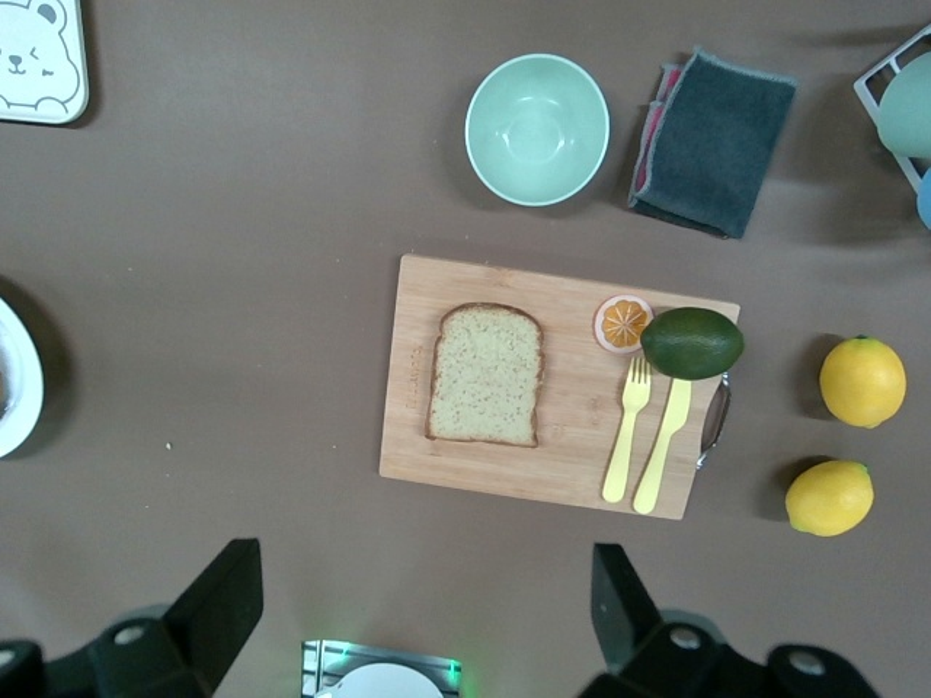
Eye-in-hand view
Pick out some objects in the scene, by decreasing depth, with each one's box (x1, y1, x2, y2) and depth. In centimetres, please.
- white plate: [0, 300, 44, 457]; 58.5 cm
- wooden cutting board: [380, 254, 739, 519]; 57.3 cm
- bread slice: [426, 302, 544, 448]; 56.9 cm
- yellow knife: [633, 380, 691, 515]; 56.1 cm
- yellow fork: [602, 356, 650, 503]; 55.4 cm
- orange slice: [594, 295, 653, 353]; 54.2 cm
- yellow lemon: [786, 460, 874, 537]; 54.2 cm
- white bear tray: [0, 0, 89, 124]; 52.0 cm
- yellow lemon: [819, 336, 906, 429]; 51.2 cm
- mint green bowl: [466, 54, 610, 206]; 50.4 cm
- dark teal cloth: [630, 49, 797, 238]; 49.9 cm
- green avocado: [640, 307, 745, 381]; 48.8 cm
- white dish rack: [854, 25, 931, 192]; 48.7 cm

